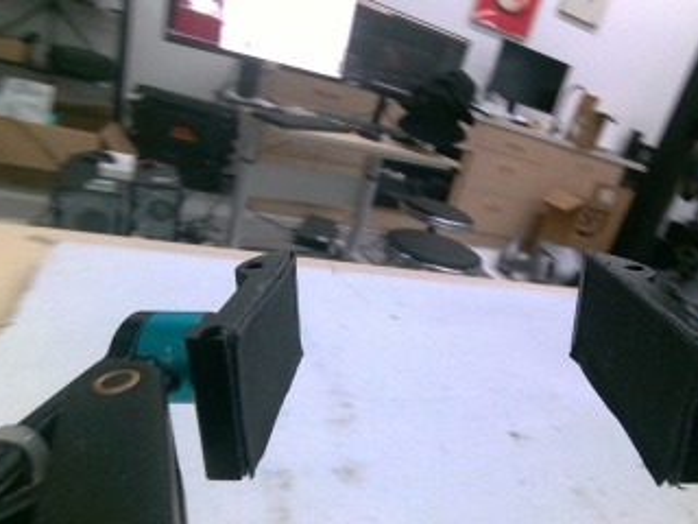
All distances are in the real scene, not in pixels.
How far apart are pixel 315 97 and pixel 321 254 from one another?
0.89 m

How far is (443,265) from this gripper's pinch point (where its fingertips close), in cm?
128.6

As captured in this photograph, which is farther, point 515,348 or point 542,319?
point 542,319

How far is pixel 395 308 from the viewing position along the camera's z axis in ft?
1.48

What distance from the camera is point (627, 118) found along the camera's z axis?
381.8cm

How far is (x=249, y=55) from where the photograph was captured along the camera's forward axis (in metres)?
1.68

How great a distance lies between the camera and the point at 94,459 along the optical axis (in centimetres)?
5.3

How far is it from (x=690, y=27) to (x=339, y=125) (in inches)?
147.64

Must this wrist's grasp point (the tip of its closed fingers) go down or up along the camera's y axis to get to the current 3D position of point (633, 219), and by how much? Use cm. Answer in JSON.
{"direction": "up", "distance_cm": 14.2}

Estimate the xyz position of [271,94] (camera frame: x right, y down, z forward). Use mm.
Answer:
(-404, -885, 2555)

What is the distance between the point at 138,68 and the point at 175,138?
0.58 m

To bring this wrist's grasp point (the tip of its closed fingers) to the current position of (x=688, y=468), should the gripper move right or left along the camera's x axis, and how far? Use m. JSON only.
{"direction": "right", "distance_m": 0.032}

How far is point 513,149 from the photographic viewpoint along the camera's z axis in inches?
122.37

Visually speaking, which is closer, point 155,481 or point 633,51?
point 155,481

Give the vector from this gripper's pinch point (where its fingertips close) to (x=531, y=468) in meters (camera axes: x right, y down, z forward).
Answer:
(0.093, 0.121, 0.172)

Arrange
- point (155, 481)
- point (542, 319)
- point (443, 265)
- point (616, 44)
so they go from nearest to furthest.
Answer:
1. point (155, 481)
2. point (542, 319)
3. point (443, 265)
4. point (616, 44)

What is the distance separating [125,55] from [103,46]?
0.962 feet

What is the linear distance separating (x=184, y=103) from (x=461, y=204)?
1.79 metres

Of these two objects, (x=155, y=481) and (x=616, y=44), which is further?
(x=616, y=44)

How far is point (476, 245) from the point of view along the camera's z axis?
332.2cm

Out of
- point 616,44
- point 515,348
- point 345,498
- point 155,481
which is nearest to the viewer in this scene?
point 155,481

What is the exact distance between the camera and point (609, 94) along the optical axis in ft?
12.17

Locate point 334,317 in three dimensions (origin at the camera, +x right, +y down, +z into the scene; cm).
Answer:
(-1.1, 4.7, 40.8)

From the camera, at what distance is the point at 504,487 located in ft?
0.87

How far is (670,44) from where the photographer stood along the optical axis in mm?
3692

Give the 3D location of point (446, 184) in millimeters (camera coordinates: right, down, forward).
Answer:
(656, -521, 3140)

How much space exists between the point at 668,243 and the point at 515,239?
5.594ft
